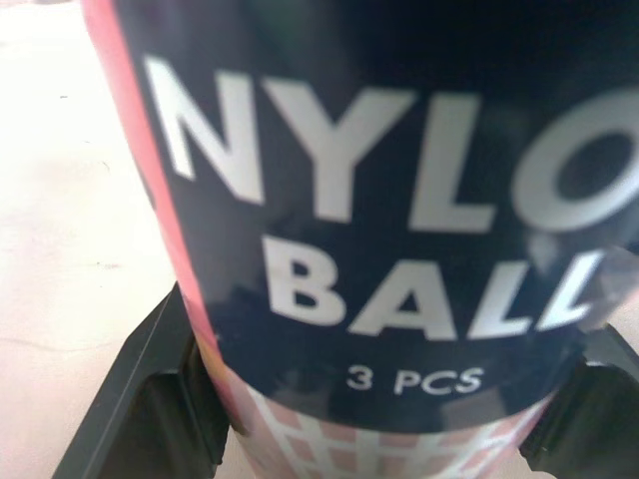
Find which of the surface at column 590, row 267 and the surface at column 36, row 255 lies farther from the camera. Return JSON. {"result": "surface at column 36, row 255"}
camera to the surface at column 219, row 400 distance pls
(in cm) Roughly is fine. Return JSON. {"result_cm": 6}
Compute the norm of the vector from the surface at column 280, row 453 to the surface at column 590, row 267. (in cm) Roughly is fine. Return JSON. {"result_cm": 5}
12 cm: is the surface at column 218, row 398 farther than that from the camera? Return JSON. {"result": false}
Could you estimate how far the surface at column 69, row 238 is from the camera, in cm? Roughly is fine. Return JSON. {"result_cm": 13}
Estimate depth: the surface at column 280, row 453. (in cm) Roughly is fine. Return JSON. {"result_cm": 6}
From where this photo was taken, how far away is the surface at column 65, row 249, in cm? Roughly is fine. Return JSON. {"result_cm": 13}
